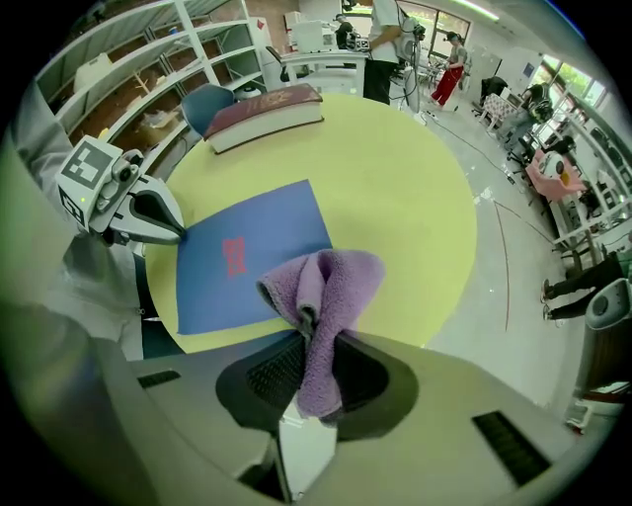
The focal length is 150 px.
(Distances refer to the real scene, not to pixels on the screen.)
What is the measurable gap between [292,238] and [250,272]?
0.195ft

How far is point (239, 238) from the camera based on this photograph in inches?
6.56

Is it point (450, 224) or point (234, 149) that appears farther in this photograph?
point (234, 149)

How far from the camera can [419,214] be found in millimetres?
155

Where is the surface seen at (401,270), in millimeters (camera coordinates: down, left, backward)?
(15, -82, -139)

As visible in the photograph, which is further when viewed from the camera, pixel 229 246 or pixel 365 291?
pixel 229 246

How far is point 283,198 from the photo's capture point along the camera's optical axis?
177 millimetres

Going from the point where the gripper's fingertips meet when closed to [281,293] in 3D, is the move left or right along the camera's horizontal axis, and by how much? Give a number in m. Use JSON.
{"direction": "left", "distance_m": 0.021}

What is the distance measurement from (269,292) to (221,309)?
8.9cm

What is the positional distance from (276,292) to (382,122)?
0.342m

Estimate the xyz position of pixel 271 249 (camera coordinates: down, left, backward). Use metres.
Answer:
(-0.007, 0.054, -0.158)

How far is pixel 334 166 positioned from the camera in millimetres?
187

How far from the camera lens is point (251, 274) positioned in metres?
0.152

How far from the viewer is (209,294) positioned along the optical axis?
0.150m

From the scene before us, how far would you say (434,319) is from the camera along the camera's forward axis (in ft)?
0.399

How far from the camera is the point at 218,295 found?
5.87 inches

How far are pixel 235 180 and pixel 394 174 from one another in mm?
236

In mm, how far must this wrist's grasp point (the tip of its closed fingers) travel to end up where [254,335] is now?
72

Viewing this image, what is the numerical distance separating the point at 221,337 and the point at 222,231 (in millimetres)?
130

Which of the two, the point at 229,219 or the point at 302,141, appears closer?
the point at 229,219

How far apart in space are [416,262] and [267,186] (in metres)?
0.207

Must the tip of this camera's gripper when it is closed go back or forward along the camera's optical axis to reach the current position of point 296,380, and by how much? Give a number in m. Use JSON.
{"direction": "back", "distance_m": 0.023}

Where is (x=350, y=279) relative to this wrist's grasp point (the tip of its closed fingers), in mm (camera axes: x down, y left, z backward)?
(-35, -30, -3)

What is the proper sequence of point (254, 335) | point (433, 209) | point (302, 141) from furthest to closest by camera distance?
point (302, 141) → point (433, 209) → point (254, 335)

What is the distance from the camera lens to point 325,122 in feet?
0.745

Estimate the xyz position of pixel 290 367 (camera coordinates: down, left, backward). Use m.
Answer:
(0.068, 0.018, -0.077)

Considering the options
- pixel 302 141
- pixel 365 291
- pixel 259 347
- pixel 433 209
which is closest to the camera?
pixel 259 347
